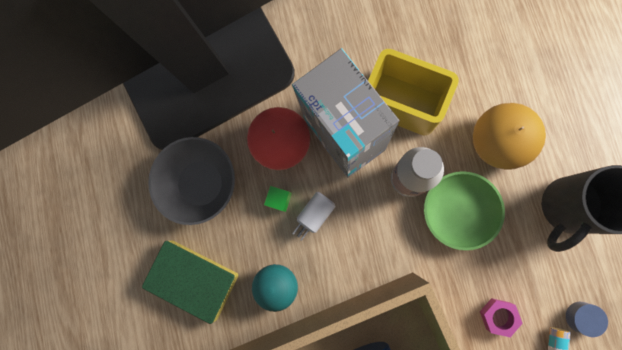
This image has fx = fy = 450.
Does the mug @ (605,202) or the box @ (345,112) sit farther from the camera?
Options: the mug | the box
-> the mug
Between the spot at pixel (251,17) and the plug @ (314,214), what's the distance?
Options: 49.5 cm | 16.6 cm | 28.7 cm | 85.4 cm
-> 28.7 cm
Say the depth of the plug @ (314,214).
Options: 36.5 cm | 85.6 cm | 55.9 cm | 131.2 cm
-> 55.9 cm
